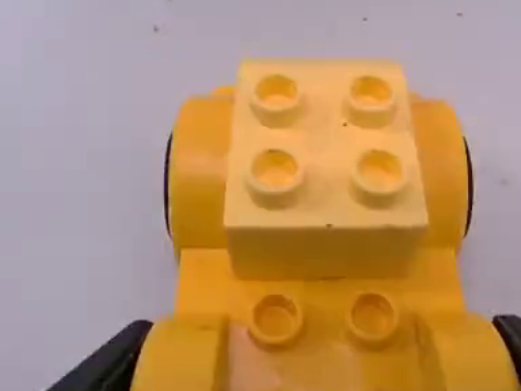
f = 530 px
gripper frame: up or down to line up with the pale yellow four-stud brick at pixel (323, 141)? Up.
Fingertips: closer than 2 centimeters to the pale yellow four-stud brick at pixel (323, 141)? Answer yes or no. No.
